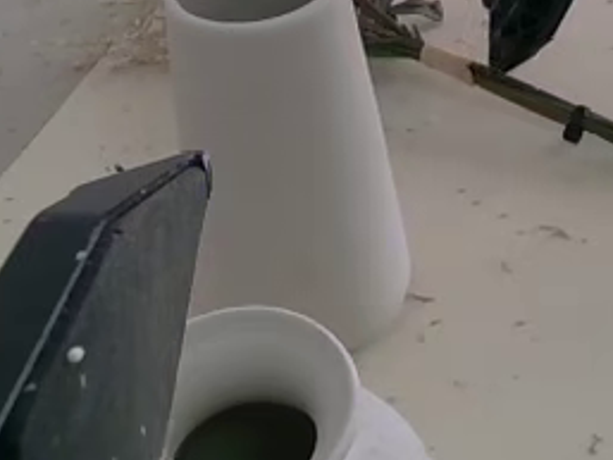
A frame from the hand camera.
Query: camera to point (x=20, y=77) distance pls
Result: 500 mm.
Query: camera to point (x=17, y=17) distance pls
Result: 544 mm.
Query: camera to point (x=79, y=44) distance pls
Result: 516 mm.
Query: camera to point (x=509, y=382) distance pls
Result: 331 mm.
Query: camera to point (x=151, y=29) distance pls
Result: 519 mm.
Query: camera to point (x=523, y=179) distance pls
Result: 402 mm.
